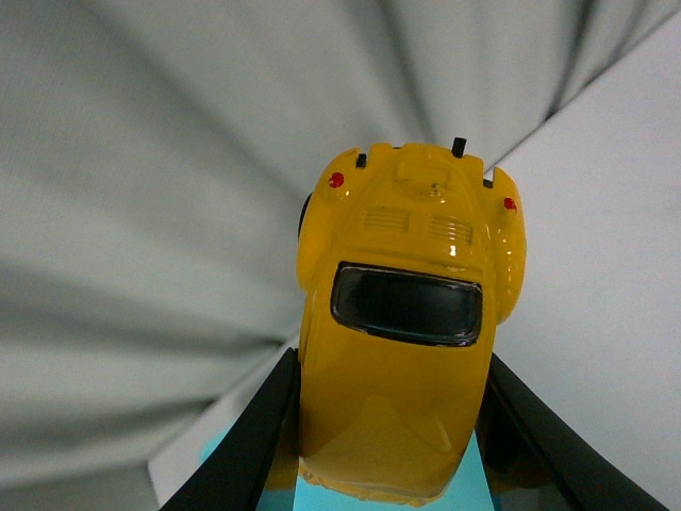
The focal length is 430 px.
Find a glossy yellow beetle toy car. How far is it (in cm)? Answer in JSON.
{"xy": [412, 242], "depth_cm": 7.9}
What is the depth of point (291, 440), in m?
0.079
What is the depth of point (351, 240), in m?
0.080
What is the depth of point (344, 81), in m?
0.248
